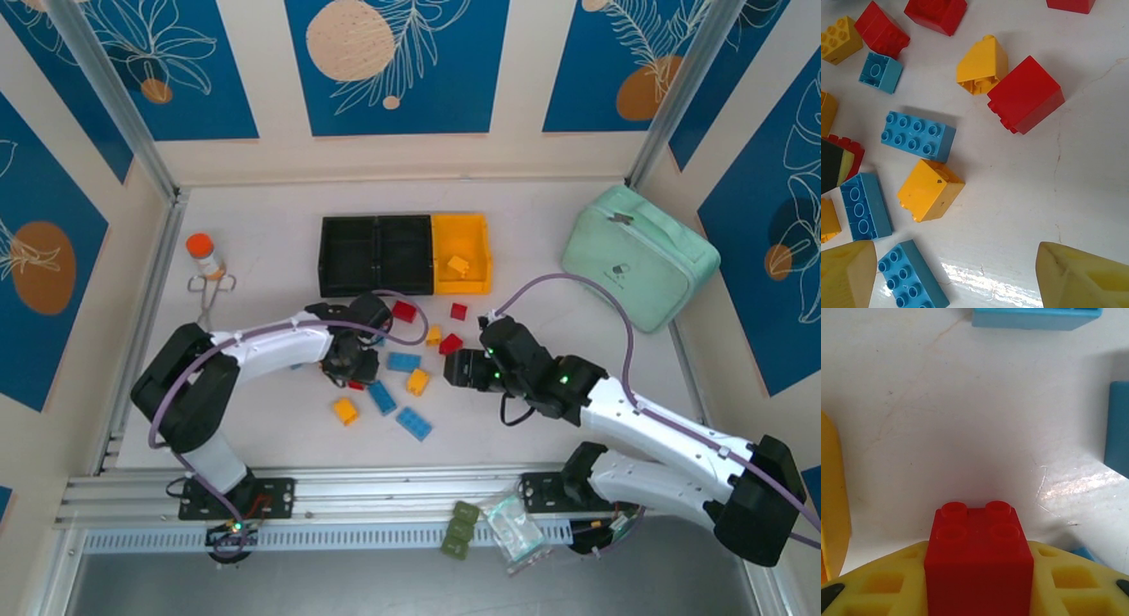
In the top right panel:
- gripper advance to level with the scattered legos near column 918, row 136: 14.2 cm
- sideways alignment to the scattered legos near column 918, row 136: left by 3.2 cm
